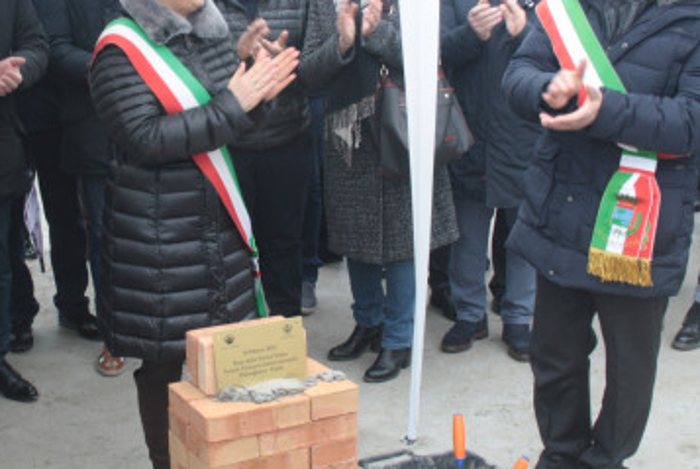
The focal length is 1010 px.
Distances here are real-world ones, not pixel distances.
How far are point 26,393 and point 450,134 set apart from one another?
212 cm

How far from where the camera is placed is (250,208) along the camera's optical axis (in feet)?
14.7

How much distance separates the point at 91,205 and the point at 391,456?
2.10 meters

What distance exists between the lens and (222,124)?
9.95 ft

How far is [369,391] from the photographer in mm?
4454

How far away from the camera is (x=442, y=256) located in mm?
5379

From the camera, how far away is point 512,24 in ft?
13.9

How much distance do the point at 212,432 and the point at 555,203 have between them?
138 cm

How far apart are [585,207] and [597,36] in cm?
53

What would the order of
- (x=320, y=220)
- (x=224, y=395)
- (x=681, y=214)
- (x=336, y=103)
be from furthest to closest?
(x=320, y=220)
(x=336, y=103)
(x=681, y=214)
(x=224, y=395)

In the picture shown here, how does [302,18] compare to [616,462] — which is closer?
[616,462]

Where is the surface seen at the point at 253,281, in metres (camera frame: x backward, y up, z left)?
(-3.33, -0.15, 0.32)

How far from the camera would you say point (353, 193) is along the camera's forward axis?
4527mm

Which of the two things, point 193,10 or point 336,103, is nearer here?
point 193,10

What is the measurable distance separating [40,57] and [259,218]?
1182mm

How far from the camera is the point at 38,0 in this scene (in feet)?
16.0

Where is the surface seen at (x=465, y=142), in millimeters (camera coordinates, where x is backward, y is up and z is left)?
(-4310, 392, -490)

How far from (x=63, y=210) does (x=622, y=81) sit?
2862 mm

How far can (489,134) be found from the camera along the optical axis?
185 inches

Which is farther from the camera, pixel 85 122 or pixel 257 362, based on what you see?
pixel 85 122

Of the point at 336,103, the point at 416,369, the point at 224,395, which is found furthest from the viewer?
the point at 336,103

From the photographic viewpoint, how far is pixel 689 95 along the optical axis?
9.86 ft

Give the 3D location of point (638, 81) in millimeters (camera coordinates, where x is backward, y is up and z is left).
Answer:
(-3067, 461, -867)
